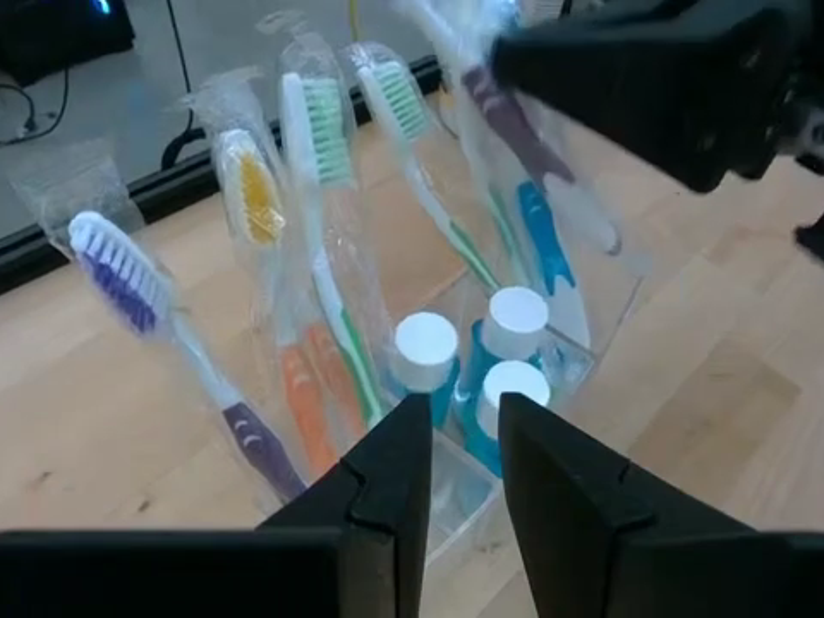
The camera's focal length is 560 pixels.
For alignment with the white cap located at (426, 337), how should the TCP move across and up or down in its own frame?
4 millimeters to the left, 21 millimeters down.
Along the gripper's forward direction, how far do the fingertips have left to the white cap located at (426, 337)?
About 90 millimeters.
